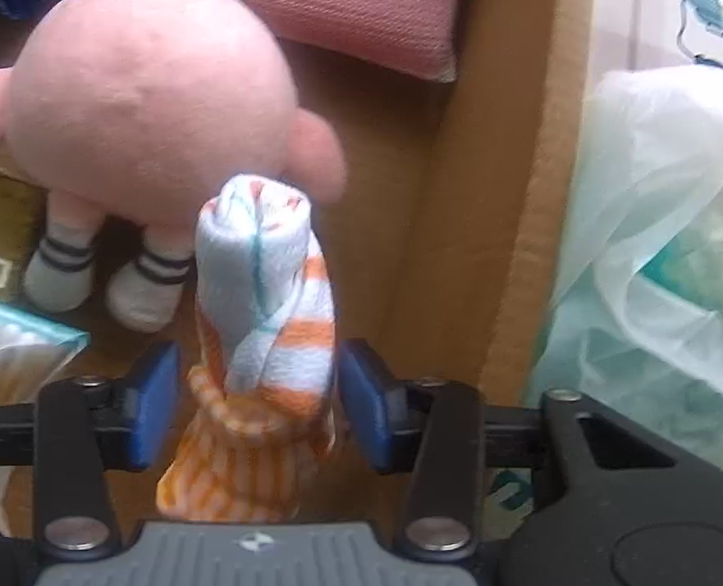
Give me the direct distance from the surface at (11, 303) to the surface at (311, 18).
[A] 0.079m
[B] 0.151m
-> [B]
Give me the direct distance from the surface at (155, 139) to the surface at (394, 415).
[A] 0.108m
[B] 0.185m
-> [A]
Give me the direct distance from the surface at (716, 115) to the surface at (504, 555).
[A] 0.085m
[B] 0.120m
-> [B]
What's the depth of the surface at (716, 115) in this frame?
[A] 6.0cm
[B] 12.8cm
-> [B]
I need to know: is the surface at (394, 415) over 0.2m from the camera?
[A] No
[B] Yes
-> [A]
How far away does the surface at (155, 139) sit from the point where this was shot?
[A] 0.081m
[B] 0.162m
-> [B]
